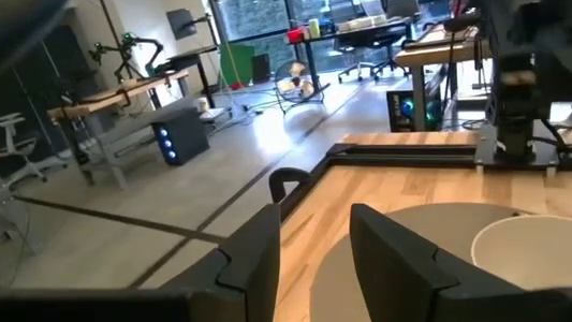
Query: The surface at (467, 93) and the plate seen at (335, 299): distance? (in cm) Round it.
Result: Close to 305 cm.
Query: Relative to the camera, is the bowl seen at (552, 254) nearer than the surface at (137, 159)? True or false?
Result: True.
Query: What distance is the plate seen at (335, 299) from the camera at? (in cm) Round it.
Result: It's roughly 46 cm from the lens.
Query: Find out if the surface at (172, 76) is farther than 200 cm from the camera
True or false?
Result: True.
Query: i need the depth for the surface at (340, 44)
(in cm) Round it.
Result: I'd say 443 cm.
